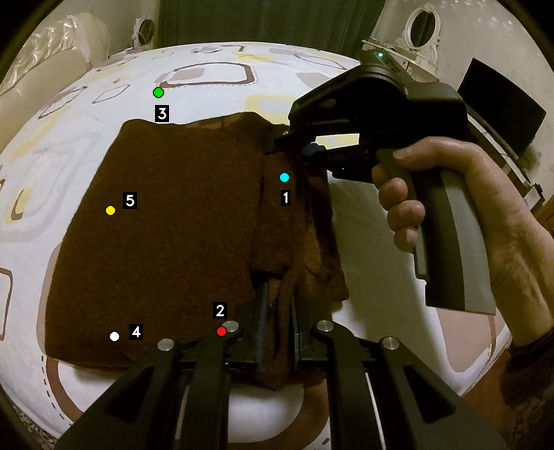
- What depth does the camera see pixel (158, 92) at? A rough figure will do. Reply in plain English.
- The depth of pixel (158, 92) is 0.32 metres.
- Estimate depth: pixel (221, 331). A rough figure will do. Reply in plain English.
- In this image, the depth of pixel (221, 331) is roughly 0.07 metres.
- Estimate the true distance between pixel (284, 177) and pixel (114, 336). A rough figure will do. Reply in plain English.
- The segment joining pixel (284, 177) and pixel (114, 336) has a length of 0.16 metres.
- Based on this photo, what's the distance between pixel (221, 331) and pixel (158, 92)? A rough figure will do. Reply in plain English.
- Between pixel (221, 331) and pixel (158, 92), the distance is 0.48 metres.
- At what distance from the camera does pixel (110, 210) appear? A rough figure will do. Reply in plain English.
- Relative to the camera, pixel (110, 210) sits at a depth of 0.13 metres.
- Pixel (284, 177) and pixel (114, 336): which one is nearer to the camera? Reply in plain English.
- Comparing pixel (284, 177) with pixel (114, 336), the nearer to the camera is pixel (114, 336).
